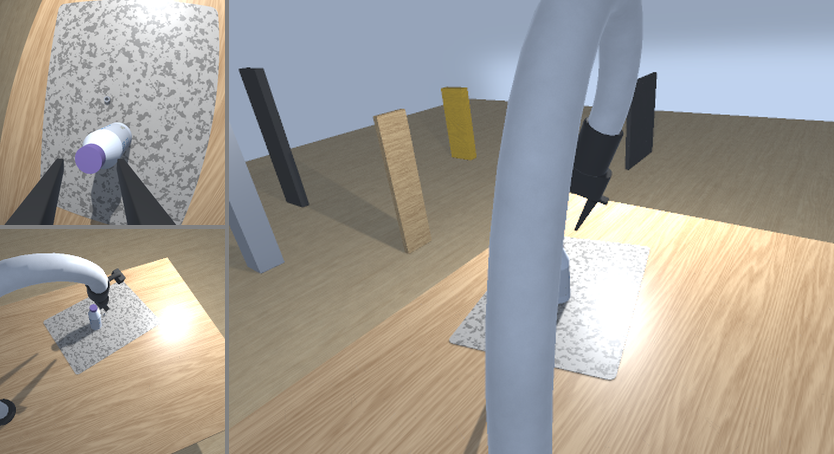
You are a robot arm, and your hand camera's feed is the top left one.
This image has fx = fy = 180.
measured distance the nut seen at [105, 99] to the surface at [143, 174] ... 144 millimeters
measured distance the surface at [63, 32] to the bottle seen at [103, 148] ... 246 millimeters
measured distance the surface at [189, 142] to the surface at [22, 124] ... 331 millimeters
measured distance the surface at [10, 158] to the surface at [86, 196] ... 208 millimeters
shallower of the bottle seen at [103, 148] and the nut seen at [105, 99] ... The bottle
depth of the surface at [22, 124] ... 359 millimeters
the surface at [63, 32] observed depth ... 319 millimeters
